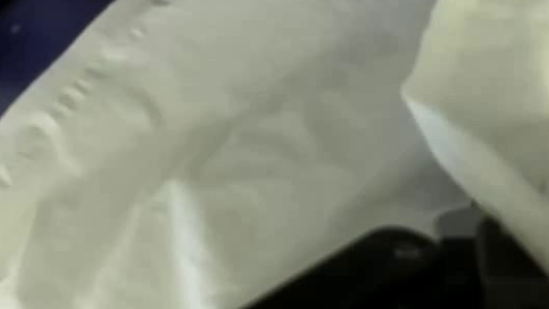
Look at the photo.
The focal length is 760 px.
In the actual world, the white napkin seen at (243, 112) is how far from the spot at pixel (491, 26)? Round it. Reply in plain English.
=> The real-world distance between the white napkin seen at (243, 112) and the spot at pixel (491, 26) is approximately 3 in.
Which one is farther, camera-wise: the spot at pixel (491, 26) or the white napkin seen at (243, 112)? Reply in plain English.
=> Comparing how far the spot at pixel (491, 26) and the white napkin seen at (243, 112) are from the camera, the farther is the white napkin seen at (243, 112).
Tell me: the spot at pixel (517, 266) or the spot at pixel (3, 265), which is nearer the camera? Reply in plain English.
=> Between the spot at pixel (517, 266) and the spot at pixel (3, 265), the one closer to the camera is the spot at pixel (517, 266).
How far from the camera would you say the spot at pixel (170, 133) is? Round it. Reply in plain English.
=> The camera is separated from the spot at pixel (170, 133) by 8 in.
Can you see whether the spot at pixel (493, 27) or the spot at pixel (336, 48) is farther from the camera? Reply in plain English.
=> Given the spot at pixel (493, 27) and the spot at pixel (336, 48), the farther one from the lens is the spot at pixel (336, 48).
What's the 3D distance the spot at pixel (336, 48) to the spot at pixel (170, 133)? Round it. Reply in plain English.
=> Between the spot at pixel (336, 48) and the spot at pixel (170, 133), the distance is 2 in.
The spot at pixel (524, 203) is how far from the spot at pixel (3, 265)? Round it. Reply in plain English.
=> Taking depth into account, the spot at pixel (3, 265) and the spot at pixel (524, 203) are 5 in apart.
